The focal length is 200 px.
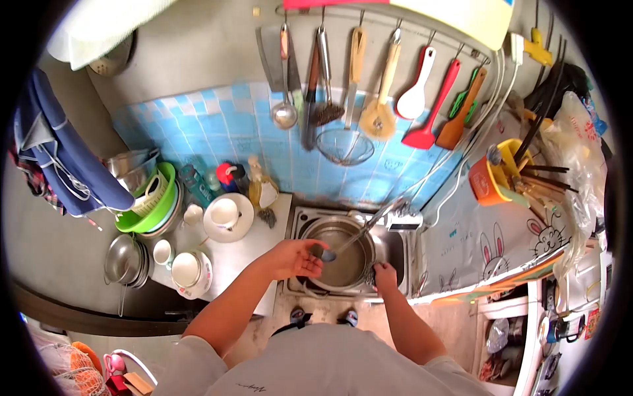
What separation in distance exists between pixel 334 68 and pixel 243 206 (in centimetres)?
55.5

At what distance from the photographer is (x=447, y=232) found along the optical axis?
60.6 centimetres

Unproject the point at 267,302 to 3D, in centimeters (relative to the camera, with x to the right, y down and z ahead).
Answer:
(-32.2, 70.2, 133.2)

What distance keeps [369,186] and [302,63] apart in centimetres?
52.2

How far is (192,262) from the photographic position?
613 mm

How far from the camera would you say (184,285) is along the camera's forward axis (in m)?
0.597

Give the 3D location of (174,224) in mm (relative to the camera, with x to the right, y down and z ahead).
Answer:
(-584, 78, 715)

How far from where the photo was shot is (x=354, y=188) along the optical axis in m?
0.807

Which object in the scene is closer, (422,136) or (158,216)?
(422,136)

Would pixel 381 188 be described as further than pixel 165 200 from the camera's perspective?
Yes

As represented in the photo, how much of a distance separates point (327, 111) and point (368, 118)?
0.099m

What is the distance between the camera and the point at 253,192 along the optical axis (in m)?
0.749

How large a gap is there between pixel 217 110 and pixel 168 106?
0.182 m

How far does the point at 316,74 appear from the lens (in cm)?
38.4

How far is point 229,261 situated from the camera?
28.61 inches

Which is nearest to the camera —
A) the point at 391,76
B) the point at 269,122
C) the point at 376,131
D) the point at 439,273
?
the point at 391,76

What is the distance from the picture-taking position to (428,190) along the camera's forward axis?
71.8cm

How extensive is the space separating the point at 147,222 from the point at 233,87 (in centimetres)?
53.9

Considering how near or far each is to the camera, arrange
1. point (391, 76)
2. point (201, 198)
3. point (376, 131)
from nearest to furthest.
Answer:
point (391, 76) → point (376, 131) → point (201, 198)

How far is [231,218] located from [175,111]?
16.81 inches

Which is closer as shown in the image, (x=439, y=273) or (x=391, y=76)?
(x=391, y=76)

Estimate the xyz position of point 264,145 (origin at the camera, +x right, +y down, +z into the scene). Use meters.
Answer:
(-0.155, -0.202, 0.643)

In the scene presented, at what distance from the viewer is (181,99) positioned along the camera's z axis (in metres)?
0.456
